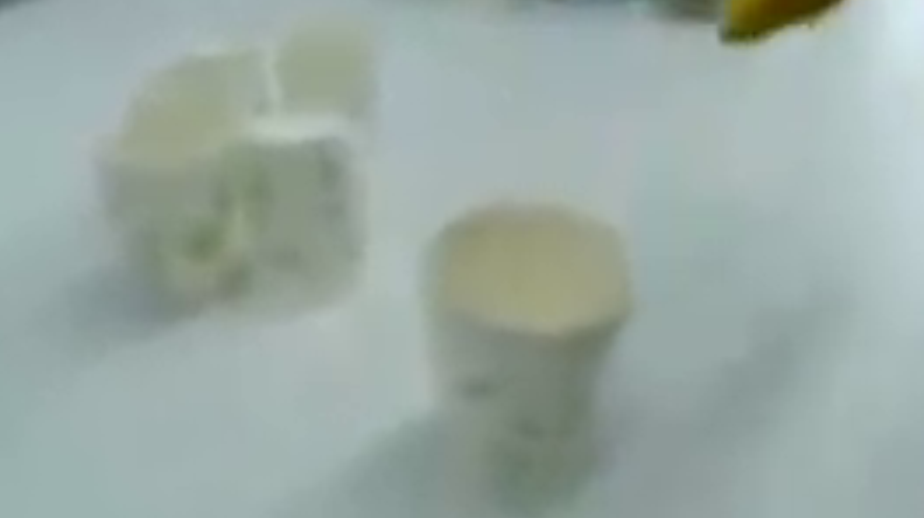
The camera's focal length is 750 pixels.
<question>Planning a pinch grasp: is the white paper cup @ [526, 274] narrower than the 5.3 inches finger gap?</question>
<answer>yes</answer>
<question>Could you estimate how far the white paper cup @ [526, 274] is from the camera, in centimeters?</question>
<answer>Close to 25.1 centimeters.</answer>
